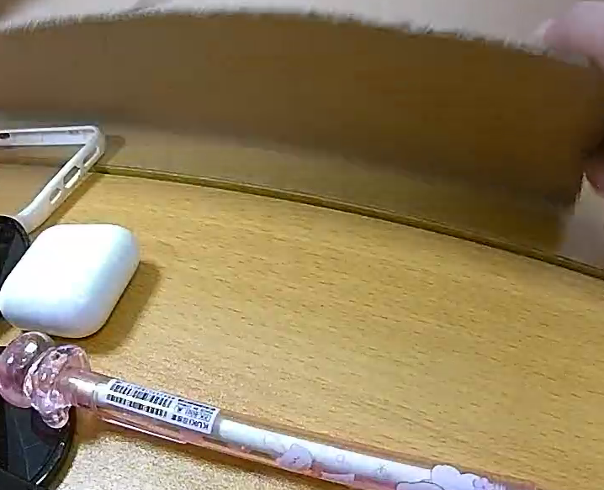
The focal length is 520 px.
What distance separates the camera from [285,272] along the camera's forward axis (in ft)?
0.571

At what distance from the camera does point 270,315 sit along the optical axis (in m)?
0.161

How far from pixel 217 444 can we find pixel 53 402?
4.9 centimetres

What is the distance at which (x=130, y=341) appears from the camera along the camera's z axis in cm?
15.7

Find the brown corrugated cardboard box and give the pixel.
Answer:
(257, 80)

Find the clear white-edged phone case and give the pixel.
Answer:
[22,168]

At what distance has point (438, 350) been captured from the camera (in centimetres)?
14.6

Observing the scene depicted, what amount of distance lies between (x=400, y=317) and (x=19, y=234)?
14.3 centimetres

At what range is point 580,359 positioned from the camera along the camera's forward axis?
139 mm

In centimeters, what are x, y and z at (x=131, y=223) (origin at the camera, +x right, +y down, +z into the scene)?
(-6.9, -1.1, 20.4)

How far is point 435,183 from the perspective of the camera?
204 millimetres

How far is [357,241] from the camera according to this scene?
0.182 m

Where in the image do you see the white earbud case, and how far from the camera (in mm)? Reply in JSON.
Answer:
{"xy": [70, 281], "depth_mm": 154}

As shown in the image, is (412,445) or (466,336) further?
(466,336)

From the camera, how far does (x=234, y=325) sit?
0.158 m

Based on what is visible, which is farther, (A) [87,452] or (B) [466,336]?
(B) [466,336]

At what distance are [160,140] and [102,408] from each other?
15.3 cm

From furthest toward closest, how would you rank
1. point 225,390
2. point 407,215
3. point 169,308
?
point 407,215 → point 169,308 → point 225,390

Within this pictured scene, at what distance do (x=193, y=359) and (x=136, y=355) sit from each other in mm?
20

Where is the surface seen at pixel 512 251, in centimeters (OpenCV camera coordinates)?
(7.6, 0.0, 17.8)

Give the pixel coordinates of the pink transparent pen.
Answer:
(308, 445)
